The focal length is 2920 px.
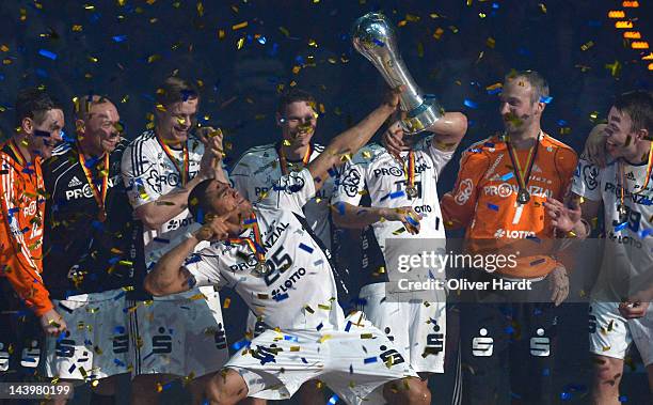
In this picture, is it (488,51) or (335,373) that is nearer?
(335,373)

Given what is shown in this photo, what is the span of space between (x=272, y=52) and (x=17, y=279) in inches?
126

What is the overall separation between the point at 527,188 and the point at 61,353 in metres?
2.73

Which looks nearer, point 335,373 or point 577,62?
point 335,373

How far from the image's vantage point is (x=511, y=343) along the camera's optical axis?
16187mm

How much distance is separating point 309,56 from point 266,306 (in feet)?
11.7

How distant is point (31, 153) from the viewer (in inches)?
646

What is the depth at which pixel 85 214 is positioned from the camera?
1623 centimetres

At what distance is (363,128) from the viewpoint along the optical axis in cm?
1541

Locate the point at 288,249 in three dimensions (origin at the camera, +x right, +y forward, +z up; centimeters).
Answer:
(-20, 1523, -24)

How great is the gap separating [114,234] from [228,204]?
1.51 metres

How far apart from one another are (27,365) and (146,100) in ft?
8.43

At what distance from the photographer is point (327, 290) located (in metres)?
15.2

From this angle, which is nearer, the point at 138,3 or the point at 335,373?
the point at 335,373

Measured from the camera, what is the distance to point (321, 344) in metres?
14.9

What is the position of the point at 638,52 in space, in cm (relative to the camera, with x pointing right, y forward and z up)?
(195, 1825, 93)

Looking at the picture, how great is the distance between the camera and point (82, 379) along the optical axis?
52.9ft

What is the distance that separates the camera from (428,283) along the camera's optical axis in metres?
16.5

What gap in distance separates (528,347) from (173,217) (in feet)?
6.83

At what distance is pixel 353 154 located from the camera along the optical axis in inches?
637

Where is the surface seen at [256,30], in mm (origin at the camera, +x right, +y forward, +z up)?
(-442, 18484, 1087)
